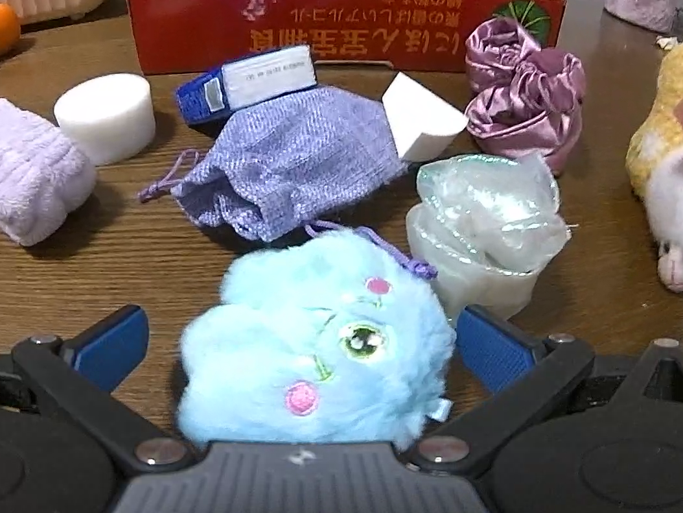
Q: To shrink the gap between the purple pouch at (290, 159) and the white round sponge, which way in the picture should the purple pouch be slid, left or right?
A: left
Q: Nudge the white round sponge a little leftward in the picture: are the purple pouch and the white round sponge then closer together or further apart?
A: further apart
